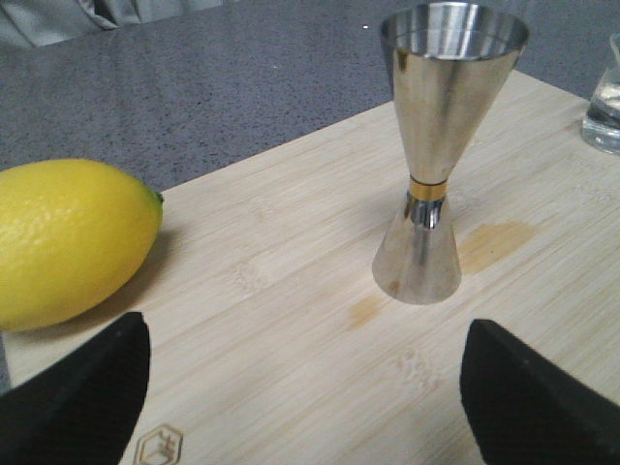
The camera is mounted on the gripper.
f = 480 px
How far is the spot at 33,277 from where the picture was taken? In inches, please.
7.0 in
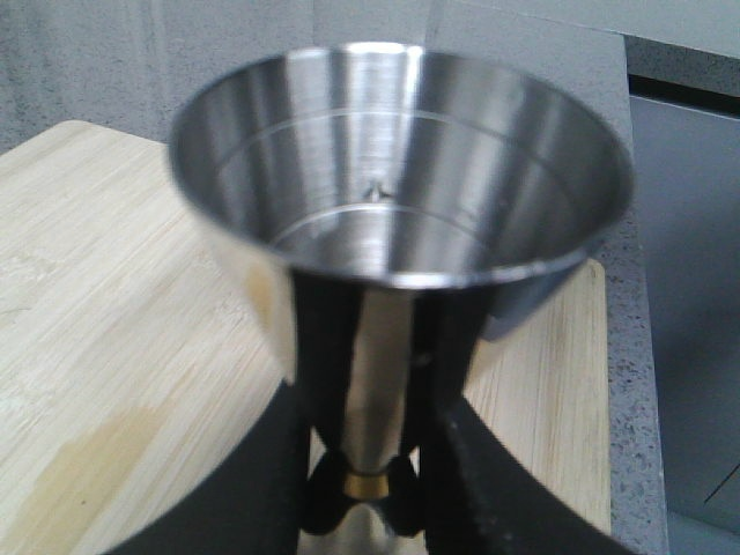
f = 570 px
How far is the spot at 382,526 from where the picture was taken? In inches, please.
5.8 in
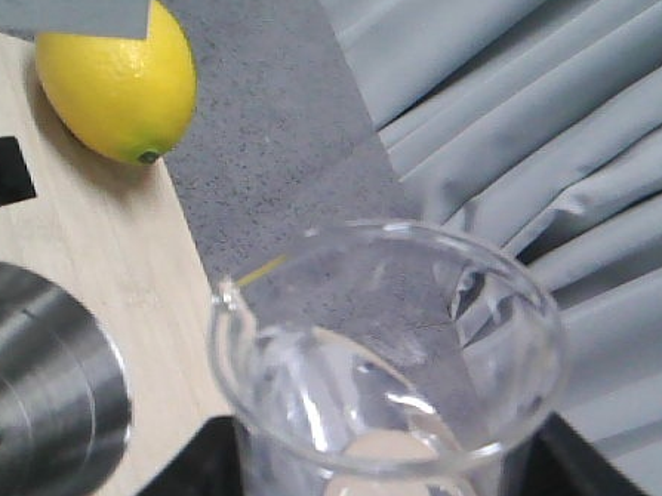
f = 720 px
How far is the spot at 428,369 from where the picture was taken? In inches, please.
5.2 in
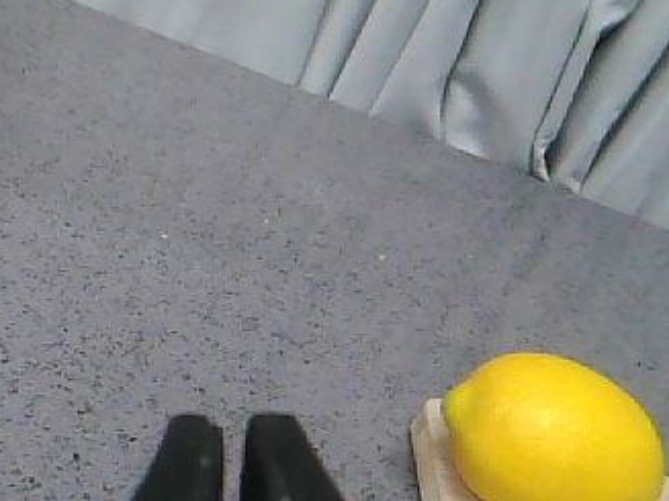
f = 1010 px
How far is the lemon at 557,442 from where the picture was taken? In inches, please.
15.1 in
